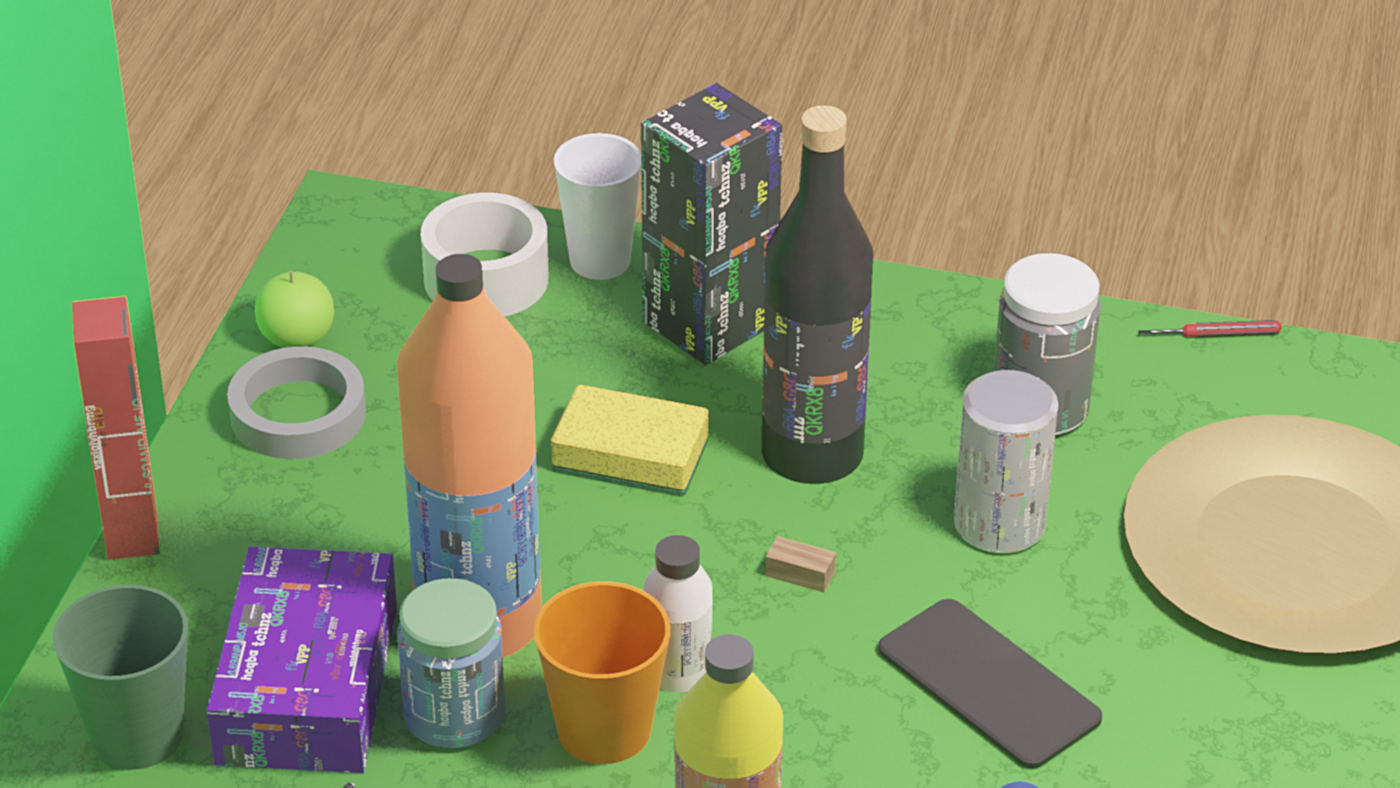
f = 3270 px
In real life, the cup at [599, 202] is about 0.11 metres long.
The breadth of the box at [303, 660] is about 0.11 metres.
Edge to edge, the cup at [599, 202] spans 0.06 metres.
